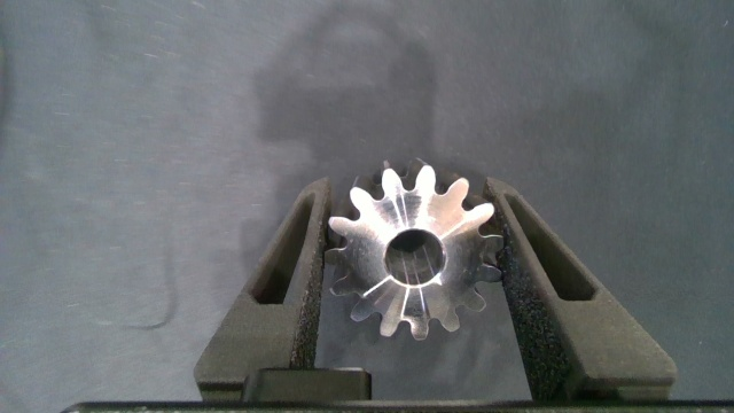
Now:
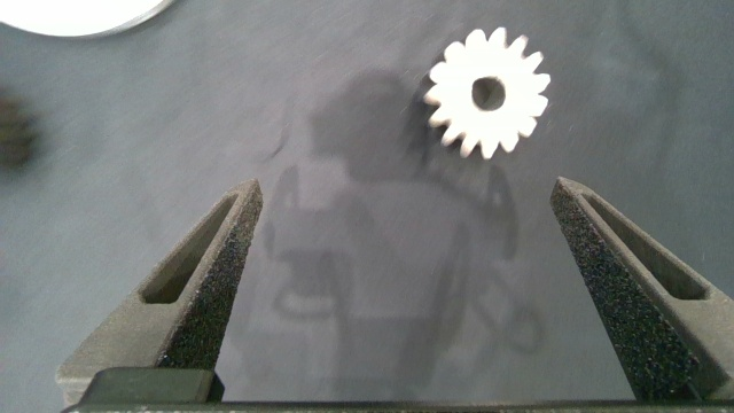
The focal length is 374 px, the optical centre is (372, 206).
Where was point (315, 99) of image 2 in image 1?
[201, 252]
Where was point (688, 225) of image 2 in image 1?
[677, 309]
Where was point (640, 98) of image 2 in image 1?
[604, 183]
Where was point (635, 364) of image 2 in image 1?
on the gripper
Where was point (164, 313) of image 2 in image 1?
on the gripper
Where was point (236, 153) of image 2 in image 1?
[118, 329]
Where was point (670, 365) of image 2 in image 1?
on the gripper
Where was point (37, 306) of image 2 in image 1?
out of view
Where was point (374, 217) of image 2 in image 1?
hidden
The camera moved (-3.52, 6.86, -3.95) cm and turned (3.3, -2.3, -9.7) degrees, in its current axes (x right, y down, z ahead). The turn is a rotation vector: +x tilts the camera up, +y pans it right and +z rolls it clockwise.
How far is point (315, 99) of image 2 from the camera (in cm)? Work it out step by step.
Same point in image 1: (201, 252)
Lens distortion: small
Without the rotation = (201, 252) rotated by (-3.3, 2.3, 9.7) degrees = (211, 245)
Parallax in y = 245 - 99 = 146 px
Pixels from centre = 245 - 206 = 39 px
Depth = (focal length * move down - pixels from centre * move ahead) / parallax = (374 * 6.86 - 39 * (-3.95)) / 146 = (2565.64 - (-154.05)) / 146 = 2719.69 / 146 = 18.6 cm
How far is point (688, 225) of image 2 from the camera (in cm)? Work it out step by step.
Same point in image 1: (677, 309)
Lens distortion: small
Without the rotation = (677, 309) rotated by (-3.3, 2.3, 9.7) degrees = (685, 391)
Parallax in y = 391 - 225 = 166 px
Pixels from centre = 391 - 206 = 185 px
Depth = (focal length * move down - pixels from centre * move ahead) / parallax = (374 * 6.86 - 185 * (-3.95)) / 166 = (2565.64 - (-730.75)) / 166 = 3296.39 / 166 = 19.9 cm
